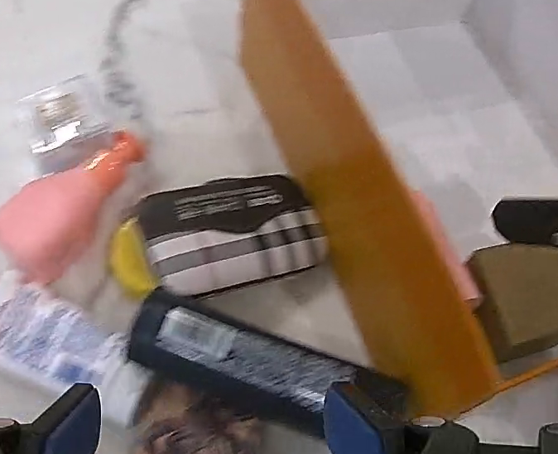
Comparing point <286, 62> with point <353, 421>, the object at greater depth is point <286, 62>.
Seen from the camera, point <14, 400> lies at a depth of thirty centimetres.
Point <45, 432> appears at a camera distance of ten centimetres.
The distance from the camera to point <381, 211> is twenty-eight centimetres.
